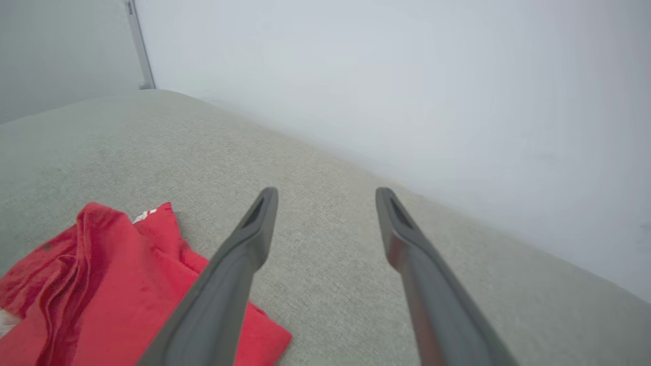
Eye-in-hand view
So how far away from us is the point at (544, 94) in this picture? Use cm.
40.3

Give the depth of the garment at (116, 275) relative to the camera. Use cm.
19.4

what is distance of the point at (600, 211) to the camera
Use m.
0.428

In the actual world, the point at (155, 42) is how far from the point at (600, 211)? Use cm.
133.2

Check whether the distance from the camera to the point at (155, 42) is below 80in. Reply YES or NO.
YES.

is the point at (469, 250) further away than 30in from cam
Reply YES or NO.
NO.

